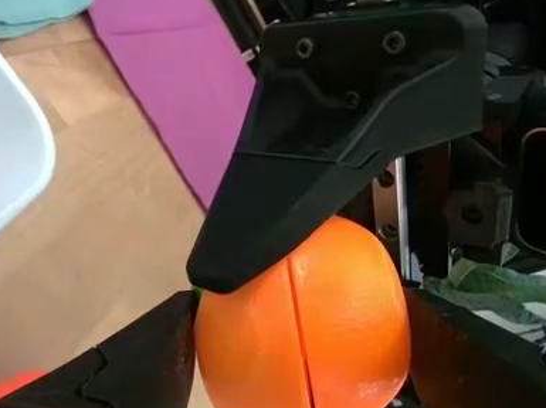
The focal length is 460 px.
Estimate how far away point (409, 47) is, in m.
0.11
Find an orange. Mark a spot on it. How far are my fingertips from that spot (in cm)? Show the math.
Where the fingertips would meet: at (289, 308), depth ≈ 11.0 cm
Orange: at (302, 332), depth ≈ 9.0 cm
Forward = object depth − fingertip depth = 9.0 − 11.0 = -2.0 cm
Right of the fingertips ≈ 0.1 cm
Down from the fingertips ≈ 0.1 cm
Distance = √(forward² + right² + down²) = √((-2.0)² + 0.1² + 0.1²) = 2.0 cm
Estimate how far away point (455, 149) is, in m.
0.14
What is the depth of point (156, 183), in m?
0.33
